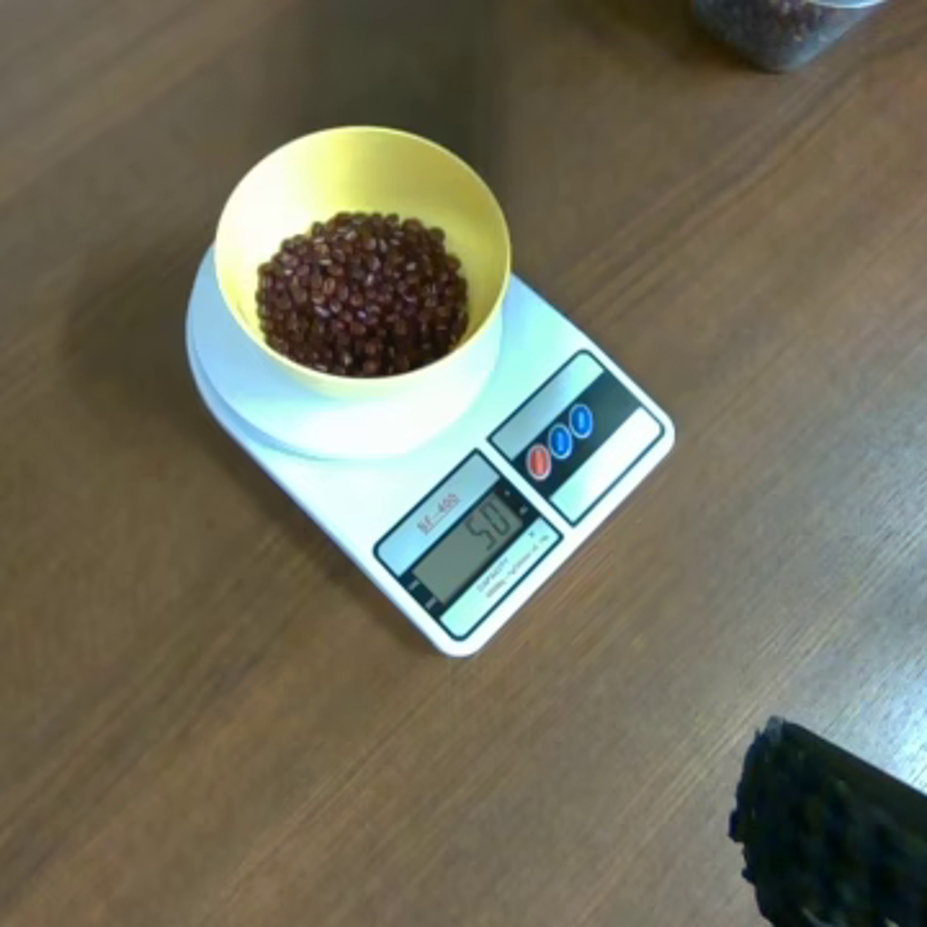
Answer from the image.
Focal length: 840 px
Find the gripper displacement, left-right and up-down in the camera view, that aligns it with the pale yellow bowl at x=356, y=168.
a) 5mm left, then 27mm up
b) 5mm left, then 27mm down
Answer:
a) 5mm left, then 27mm up
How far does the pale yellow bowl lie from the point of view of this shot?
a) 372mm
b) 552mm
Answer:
a) 372mm
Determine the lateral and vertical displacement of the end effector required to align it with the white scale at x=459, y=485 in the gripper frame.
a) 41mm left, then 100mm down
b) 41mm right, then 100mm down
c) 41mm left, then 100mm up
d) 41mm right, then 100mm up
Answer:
b) 41mm right, then 100mm down
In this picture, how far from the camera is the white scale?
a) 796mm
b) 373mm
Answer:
b) 373mm
